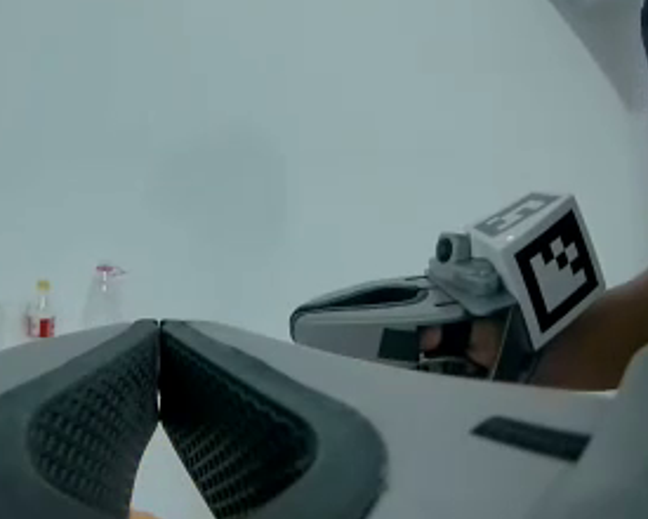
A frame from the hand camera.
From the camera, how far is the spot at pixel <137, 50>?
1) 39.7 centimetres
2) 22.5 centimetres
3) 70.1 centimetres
3
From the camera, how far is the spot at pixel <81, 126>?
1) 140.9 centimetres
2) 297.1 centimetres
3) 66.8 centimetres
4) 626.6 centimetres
3
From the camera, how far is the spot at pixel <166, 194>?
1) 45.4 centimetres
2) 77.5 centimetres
2
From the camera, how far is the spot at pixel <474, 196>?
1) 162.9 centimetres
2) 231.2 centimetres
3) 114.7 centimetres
3
